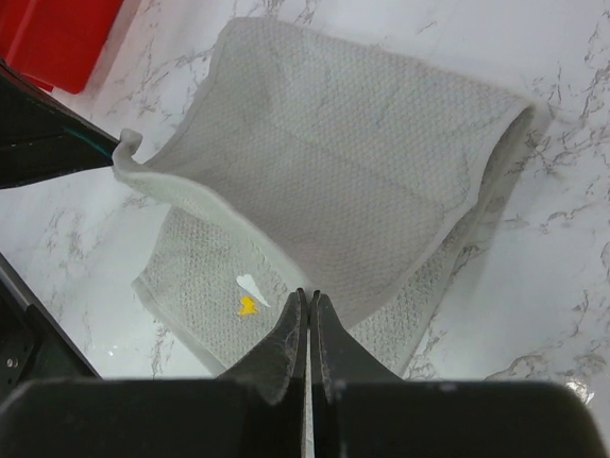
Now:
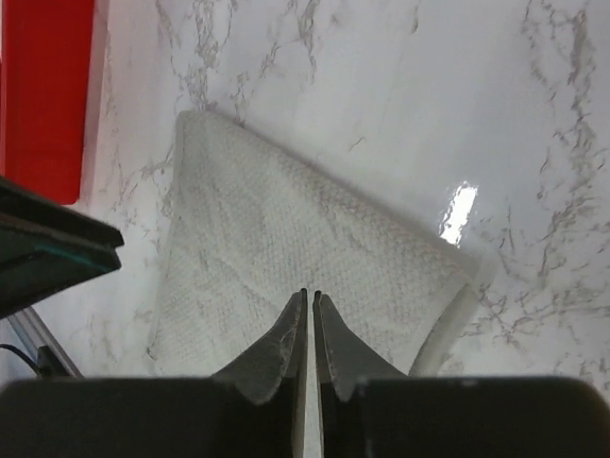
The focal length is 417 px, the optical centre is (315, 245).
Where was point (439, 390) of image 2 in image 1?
on the gripper
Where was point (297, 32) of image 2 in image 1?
out of view
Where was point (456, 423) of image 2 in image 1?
on the gripper
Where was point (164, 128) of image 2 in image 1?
[217, 20]
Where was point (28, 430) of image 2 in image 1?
on the gripper
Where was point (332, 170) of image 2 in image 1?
[398, 48]
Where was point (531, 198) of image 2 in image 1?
[579, 60]
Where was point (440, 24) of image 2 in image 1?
out of view
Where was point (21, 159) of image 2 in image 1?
[45, 22]
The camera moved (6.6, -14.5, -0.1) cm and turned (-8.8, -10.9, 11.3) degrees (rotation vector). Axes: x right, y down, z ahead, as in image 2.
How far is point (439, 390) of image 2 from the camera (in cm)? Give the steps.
Match in image 1: it moves with the camera, so can't triangulate
Depth ≈ 3.4 cm
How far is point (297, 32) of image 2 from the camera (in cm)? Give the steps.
Match in image 1: out of view, so can't triangulate
Depth ≈ 25.5 cm
